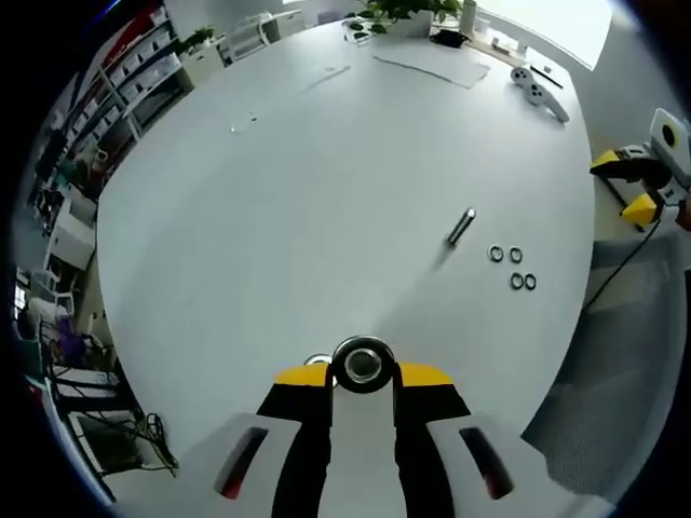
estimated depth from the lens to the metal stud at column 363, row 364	0.123 meters
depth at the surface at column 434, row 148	0.270 meters
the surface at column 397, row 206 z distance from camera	0.242 meters
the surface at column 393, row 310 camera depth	0.206 meters
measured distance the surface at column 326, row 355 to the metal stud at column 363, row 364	0.085 meters
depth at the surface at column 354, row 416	0.176 meters
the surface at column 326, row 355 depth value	0.196 meters
